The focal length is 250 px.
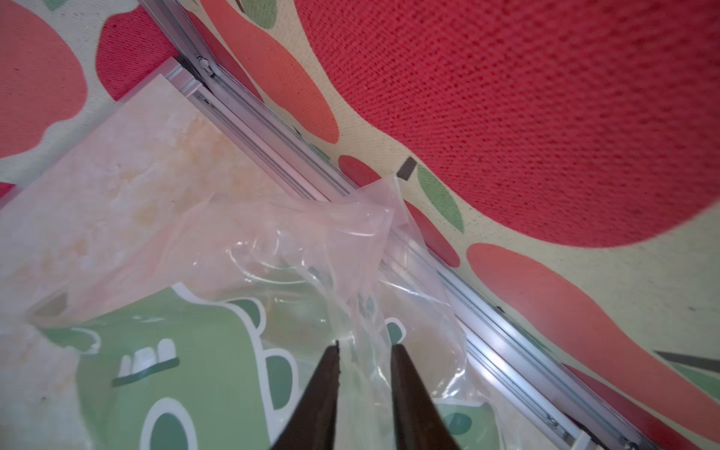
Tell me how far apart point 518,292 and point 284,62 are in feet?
0.832

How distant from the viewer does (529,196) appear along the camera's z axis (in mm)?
119

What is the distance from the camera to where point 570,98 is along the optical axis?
0.250 ft

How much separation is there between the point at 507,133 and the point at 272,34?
165mm

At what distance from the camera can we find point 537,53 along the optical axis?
73 mm

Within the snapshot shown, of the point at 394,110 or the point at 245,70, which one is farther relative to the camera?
the point at 245,70

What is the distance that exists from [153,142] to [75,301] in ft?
0.597

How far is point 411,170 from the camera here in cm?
18.0

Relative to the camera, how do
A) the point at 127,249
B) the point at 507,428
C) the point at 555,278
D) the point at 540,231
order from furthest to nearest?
the point at 127,249 > the point at 507,428 > the point at 555,278 > the point at 540,231

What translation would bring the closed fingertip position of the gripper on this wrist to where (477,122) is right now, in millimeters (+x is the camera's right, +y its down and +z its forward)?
(50, -89, 12)

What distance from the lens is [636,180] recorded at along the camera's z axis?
8.2cm

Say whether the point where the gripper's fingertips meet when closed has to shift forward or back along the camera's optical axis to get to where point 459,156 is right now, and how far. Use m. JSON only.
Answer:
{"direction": "forward", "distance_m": 0.038}

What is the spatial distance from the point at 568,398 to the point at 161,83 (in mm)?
589

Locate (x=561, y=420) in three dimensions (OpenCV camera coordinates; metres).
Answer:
(0.203, 0.189, 0.253)

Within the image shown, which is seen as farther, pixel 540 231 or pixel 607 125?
pixel 540 231

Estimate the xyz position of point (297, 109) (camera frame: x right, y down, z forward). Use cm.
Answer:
(-6.1, -10.1, 24.8)

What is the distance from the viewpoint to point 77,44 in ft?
0.918

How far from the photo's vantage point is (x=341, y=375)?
5.75 inches

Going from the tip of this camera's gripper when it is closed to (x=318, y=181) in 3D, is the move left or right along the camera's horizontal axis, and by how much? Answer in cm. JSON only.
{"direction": "left", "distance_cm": 4.8}

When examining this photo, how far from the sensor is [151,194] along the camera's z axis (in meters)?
0.295

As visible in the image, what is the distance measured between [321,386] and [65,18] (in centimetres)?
42.3

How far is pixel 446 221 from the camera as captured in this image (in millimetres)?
198

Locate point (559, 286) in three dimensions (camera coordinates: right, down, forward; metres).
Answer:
(0.127, 0.040, 0.160)

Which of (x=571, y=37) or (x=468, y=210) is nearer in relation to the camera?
(x=571, y=37)

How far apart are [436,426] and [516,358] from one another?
10.84 inches

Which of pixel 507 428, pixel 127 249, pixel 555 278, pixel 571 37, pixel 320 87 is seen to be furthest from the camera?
pixel 127 249

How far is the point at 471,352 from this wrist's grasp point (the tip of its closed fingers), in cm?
23.2
